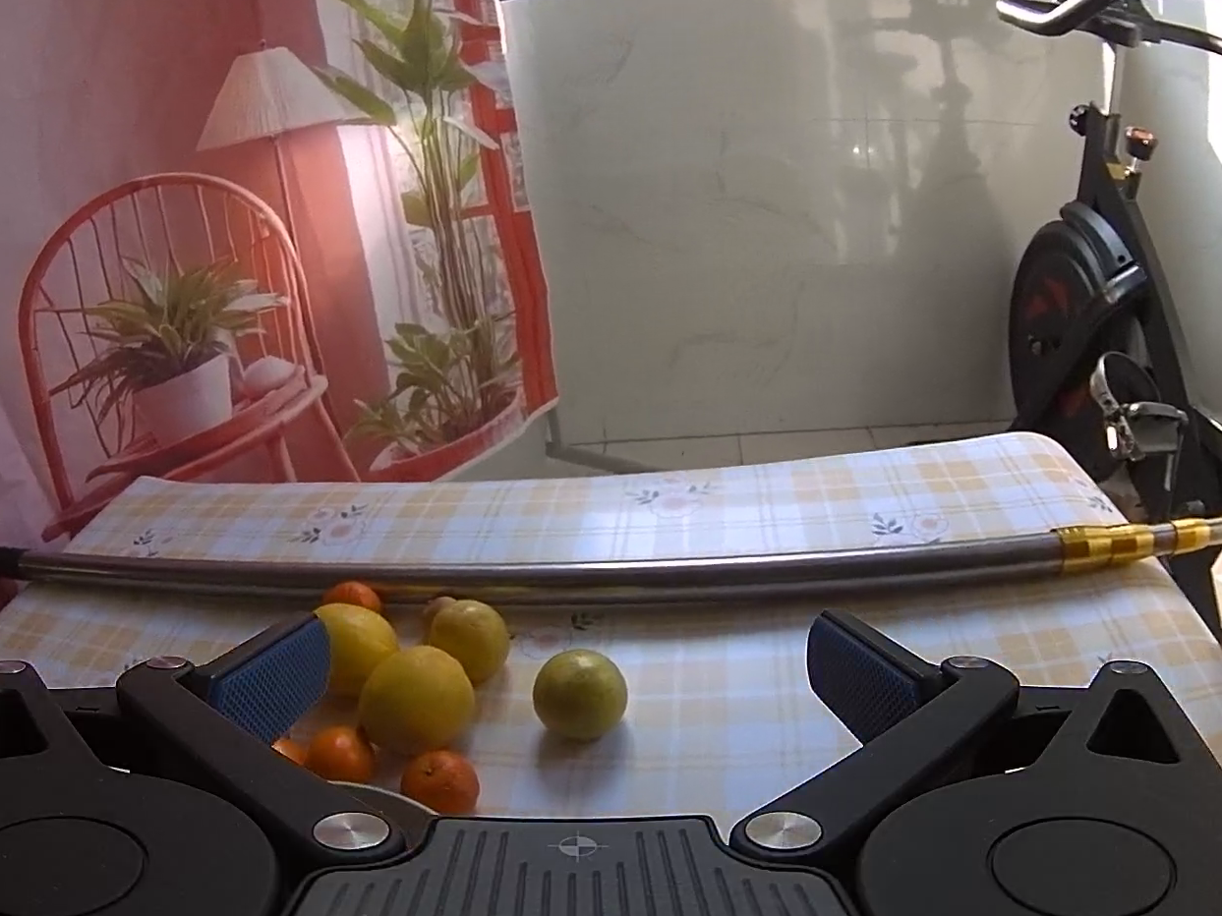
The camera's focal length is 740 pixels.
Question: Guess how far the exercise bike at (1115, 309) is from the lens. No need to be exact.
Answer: 85 cm

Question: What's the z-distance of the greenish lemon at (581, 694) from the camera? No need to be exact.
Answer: 35 cm

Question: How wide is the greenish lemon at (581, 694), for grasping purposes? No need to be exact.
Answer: 5 cm

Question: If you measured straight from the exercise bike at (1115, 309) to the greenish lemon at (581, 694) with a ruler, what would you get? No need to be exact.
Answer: 100 cm

